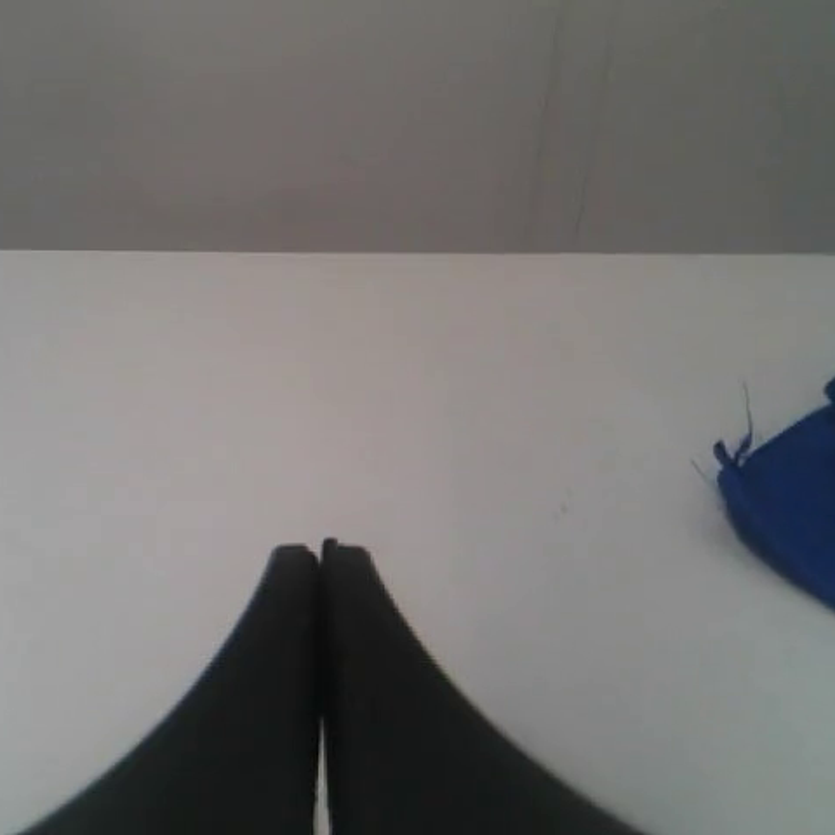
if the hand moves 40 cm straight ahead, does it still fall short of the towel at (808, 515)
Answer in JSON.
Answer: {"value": false}
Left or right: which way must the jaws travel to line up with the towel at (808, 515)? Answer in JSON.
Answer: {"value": "right"}
